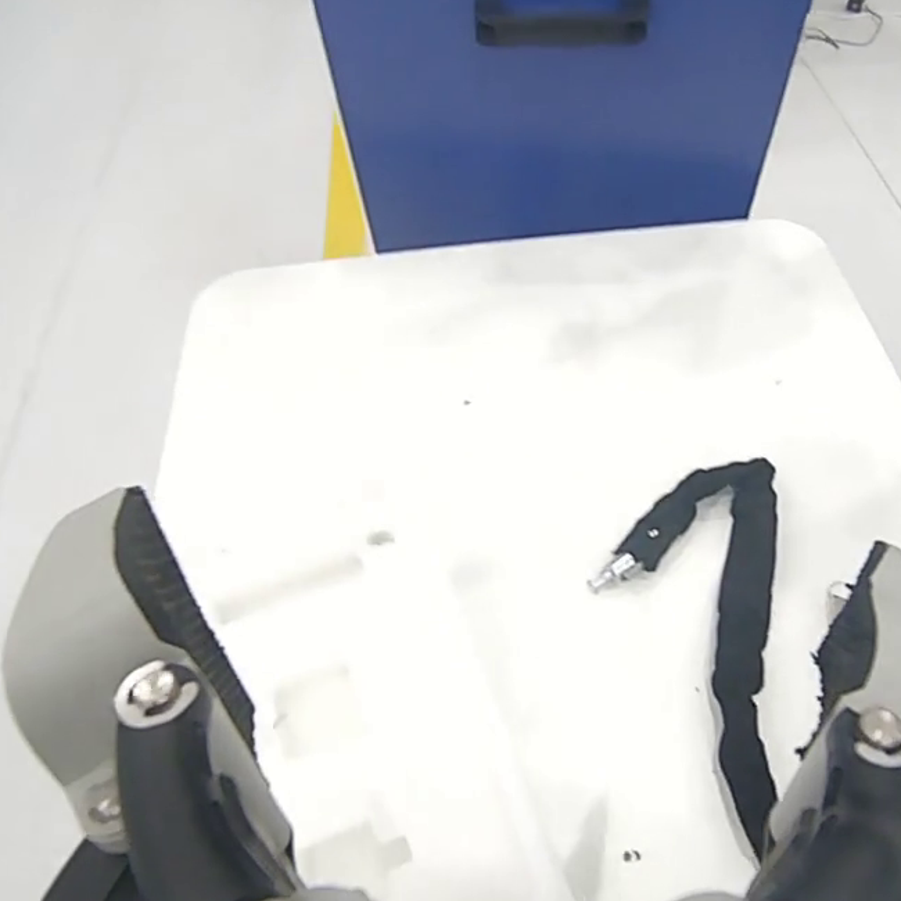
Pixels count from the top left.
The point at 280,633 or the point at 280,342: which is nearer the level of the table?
the point at 280,342

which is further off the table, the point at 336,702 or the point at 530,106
the point at 530,106

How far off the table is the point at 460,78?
12.4 cm

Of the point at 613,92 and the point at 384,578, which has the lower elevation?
the point at 384,578

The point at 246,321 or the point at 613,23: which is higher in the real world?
the point at 613,23

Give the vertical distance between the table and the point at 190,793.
33.6 cm

